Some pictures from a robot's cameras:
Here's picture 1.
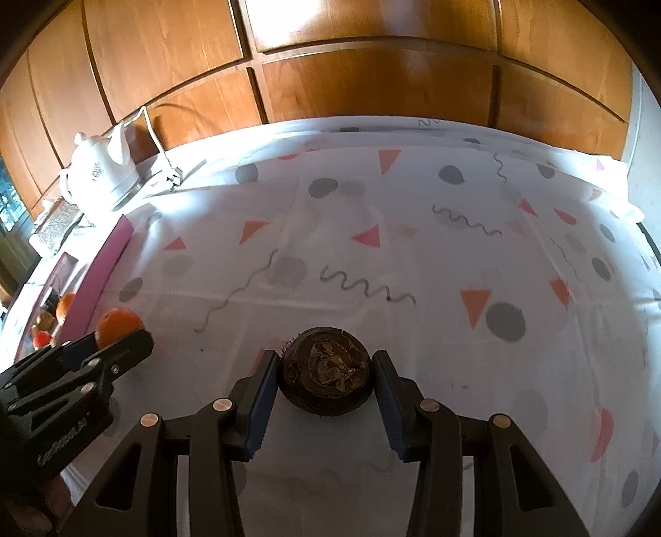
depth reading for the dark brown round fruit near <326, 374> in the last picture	102 mm.
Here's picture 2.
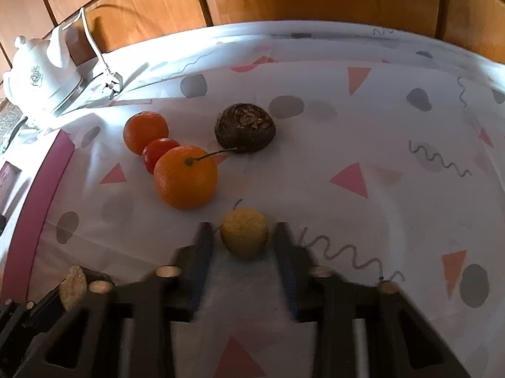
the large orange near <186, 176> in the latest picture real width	40 mm.
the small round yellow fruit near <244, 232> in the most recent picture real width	26 mm.
